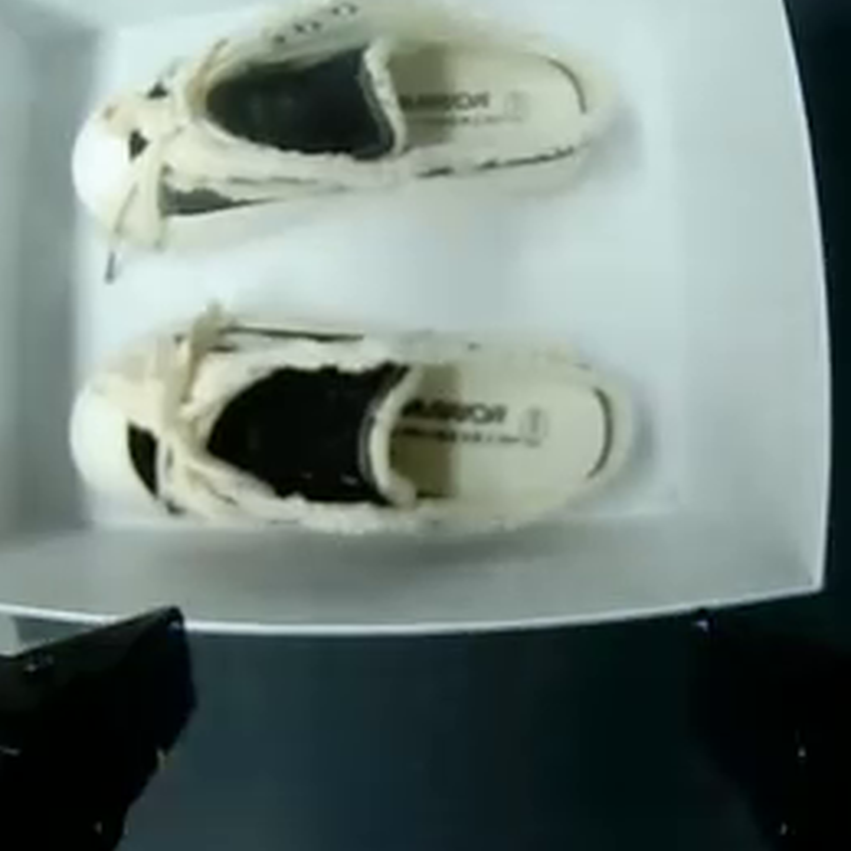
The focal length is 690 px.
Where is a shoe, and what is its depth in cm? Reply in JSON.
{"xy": [230, 420], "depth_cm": 28.2}
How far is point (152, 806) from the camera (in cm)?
35.1
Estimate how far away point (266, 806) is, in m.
0.350
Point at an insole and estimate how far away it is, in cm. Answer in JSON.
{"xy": [492, 430], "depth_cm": 31.4}
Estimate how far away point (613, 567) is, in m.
0.258
